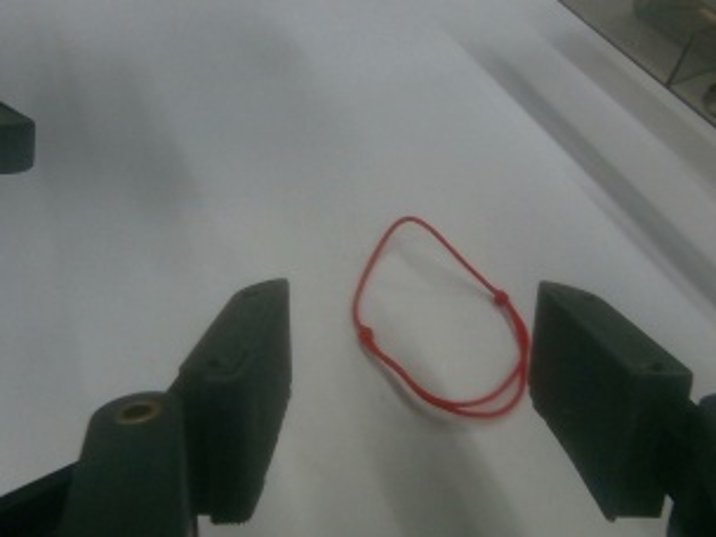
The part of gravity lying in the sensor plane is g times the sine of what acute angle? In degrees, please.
34°
